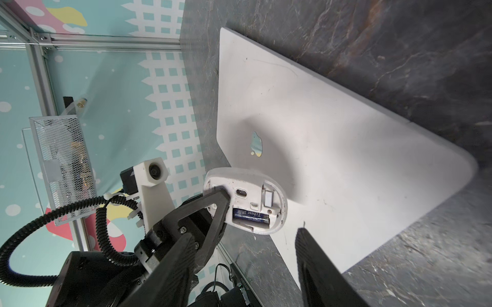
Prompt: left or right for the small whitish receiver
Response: right

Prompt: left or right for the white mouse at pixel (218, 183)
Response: left

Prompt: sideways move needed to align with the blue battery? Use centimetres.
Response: right 0.8

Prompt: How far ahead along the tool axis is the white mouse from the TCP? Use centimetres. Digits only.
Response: 9.1

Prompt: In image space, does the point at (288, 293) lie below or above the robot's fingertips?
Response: below

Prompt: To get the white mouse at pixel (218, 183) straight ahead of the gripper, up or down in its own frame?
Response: down

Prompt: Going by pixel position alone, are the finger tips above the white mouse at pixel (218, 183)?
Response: no

